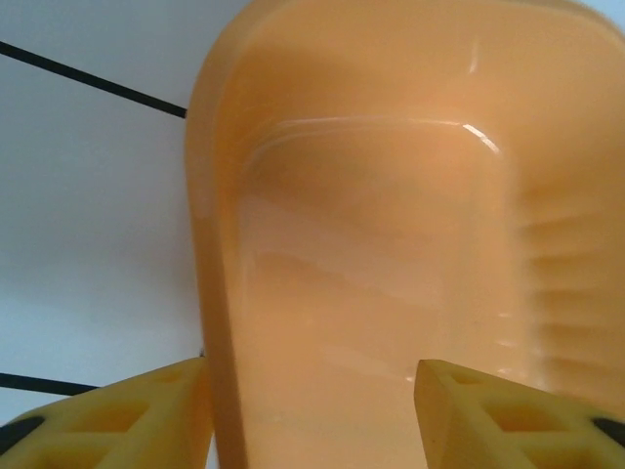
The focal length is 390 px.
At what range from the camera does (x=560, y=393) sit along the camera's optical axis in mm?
177

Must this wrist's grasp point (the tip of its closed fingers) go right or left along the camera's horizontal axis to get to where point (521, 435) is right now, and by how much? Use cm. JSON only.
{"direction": "right", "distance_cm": 3.2}

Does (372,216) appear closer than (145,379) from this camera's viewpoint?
No

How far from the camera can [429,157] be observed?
0.557 feet

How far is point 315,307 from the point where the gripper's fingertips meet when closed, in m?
0.056

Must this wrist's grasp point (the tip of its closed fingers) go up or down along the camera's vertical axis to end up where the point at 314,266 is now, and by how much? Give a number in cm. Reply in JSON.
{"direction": "up", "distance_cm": 2.3}

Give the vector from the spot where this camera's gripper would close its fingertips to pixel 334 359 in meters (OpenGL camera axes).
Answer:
(0.008, -0.013, -0.056)

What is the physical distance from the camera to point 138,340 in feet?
0.427

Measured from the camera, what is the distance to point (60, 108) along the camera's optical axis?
0.129 m

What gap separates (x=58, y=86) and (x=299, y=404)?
5.50 inches

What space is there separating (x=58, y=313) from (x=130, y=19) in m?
0.106

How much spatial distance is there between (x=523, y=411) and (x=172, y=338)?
108 mm

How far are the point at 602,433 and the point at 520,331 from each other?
0.131 meters

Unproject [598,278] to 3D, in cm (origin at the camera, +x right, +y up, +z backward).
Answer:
(12.7, -1.9, -16.8)

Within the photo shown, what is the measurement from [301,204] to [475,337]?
0.100 metres

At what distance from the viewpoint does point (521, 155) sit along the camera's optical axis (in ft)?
0.589

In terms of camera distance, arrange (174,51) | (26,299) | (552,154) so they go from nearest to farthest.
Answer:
(26,299)
(174,51)
(552,154)

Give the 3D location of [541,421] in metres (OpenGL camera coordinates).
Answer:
(0.041, -0.033, -0.068)

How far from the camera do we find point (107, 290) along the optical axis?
0.421ft

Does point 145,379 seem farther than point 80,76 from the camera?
No

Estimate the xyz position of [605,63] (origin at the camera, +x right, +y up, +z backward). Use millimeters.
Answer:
(105, 62, -137)

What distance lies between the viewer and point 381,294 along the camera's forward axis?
15.9 centimetres

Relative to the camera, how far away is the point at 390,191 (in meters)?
0.164

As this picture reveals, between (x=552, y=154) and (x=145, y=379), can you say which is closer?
(x=145, y=379)

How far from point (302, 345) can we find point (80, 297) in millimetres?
78

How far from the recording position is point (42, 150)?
4.95 inches

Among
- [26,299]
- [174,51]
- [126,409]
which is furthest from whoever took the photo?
[174,51]
